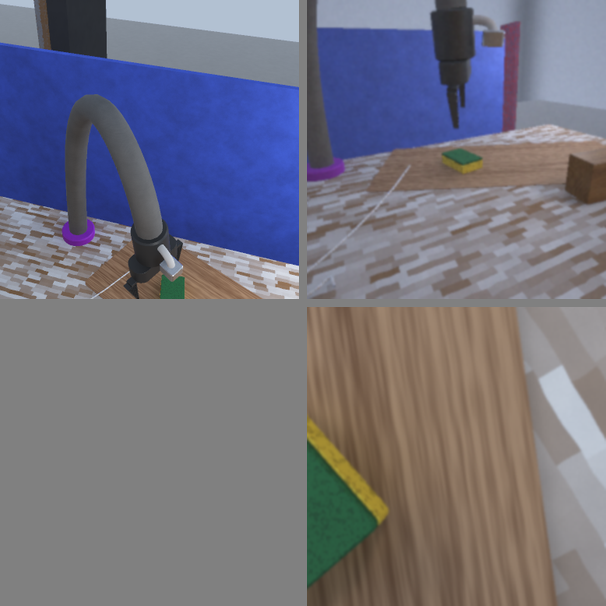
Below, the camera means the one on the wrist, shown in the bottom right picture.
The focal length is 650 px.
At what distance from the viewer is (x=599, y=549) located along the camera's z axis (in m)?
0.251

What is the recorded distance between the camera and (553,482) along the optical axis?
24.9 cm

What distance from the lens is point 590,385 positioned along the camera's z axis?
0.243m

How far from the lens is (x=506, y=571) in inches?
10.01
